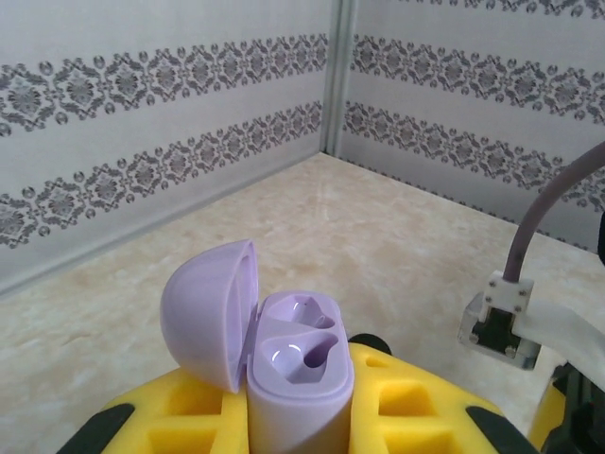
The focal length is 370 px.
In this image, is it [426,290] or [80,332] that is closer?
[80,332]

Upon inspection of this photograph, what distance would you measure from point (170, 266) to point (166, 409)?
45.2 cm

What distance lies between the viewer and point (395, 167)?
0.812 meters

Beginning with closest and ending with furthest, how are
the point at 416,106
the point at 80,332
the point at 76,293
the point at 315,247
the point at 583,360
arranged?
the point at 583,360, the point at 80,332, the point at 76,293, the point at 315,247, the point at 416,106

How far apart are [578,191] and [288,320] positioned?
69.9cm

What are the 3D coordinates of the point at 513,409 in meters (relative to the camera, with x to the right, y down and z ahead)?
(0.208, 0.171, 0.351)

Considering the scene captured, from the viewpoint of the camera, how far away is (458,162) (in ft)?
2.361

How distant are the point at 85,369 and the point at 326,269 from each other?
0.300 metres

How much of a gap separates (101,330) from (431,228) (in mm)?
491

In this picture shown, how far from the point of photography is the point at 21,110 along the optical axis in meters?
0.405

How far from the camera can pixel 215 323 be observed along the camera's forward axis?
6.6 cm

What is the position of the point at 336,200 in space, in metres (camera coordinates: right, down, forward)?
(0.071, -0.052, 0.663)

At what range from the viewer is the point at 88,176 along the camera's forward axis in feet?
1.609

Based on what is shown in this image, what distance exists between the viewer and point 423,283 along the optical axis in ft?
1.622

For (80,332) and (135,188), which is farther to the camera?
(135,188)

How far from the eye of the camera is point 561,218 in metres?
0.640

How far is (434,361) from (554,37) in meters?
0.516

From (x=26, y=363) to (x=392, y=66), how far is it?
2.419 feet

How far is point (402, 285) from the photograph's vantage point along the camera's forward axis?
48.9cm

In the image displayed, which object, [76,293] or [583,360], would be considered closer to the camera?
[583,360]

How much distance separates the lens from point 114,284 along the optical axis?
1.514ft

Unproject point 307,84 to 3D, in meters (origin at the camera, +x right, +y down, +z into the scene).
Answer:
(0.024, -0.299, 0.764)

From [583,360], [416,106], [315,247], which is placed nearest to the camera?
[583,360]
